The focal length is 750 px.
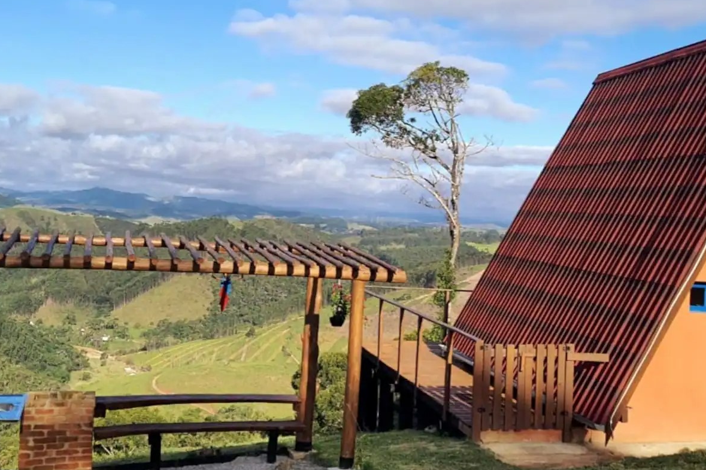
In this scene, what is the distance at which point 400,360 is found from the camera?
13543 mm

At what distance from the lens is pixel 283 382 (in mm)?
60289

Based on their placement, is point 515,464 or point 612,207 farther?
point 612,207

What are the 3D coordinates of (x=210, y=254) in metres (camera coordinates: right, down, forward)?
(-1.50, 0.20, 7.91)

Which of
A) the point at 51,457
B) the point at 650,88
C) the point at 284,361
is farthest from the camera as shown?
the point at 284,361

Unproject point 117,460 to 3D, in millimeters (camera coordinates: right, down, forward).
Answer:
(-3540, 3387, 11379)

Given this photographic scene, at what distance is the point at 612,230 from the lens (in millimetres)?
10966

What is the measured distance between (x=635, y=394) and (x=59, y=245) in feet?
23.5

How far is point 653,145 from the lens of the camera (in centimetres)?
1125

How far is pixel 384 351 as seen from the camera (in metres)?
15.0

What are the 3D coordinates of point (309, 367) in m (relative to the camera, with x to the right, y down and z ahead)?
(-0.58, 1.74, 9.92)

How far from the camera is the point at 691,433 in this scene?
961 centimetres

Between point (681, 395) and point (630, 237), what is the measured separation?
222cm

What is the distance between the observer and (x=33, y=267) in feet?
24.1

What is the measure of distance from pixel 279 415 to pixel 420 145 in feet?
101

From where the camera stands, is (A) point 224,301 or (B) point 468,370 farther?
(B) point 468,370

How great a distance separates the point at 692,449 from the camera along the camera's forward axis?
9.25 meters

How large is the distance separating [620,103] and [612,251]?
152 inches

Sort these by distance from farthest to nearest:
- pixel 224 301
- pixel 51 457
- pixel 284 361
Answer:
pixel 284 361, pixel 224 301, pixel 51 457

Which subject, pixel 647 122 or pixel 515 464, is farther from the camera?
pixel 647 122

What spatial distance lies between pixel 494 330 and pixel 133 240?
6.51 meters

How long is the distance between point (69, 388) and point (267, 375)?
1669 centimetres

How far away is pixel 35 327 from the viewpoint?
250 feet
